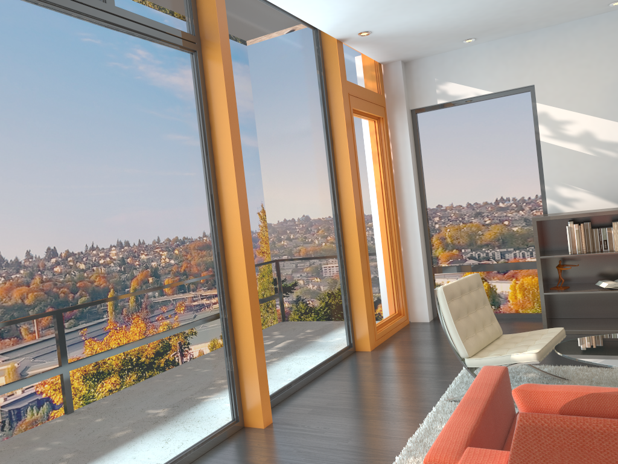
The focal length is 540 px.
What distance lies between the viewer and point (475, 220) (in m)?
6.29

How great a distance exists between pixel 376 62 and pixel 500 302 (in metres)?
3.17

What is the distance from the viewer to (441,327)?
6077 mm

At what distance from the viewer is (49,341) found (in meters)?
2.55

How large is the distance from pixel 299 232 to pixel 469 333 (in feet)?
5.63

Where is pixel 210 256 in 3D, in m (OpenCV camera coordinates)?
(-0.67, 0.20, 3.65)

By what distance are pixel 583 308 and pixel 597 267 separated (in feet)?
1.50

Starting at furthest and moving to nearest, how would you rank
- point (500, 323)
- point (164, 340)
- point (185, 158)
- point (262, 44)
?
point (500, 323)
point (262, 44)
point (185, 158)
point (164, 340)

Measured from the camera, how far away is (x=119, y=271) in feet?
9.70

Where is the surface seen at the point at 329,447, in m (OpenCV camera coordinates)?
(0.12, 1.34, 3.27)

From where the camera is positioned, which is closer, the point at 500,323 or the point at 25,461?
the point at 25,461

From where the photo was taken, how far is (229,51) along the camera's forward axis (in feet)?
12.2

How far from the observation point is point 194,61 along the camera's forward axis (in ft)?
12.0

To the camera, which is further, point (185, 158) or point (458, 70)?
point (458, 70)

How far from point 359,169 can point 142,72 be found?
3.03m

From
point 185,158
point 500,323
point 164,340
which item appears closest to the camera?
point 164,340

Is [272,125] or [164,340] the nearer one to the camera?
[164,340]

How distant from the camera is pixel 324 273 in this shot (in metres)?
5.08

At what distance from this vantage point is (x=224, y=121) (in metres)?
3.66

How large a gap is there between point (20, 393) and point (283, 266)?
2355 mm

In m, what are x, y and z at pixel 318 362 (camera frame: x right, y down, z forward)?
(0.09, 1.22, 4.84)

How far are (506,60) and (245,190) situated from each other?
3783 millimetres

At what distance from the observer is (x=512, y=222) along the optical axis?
6100 millimetres
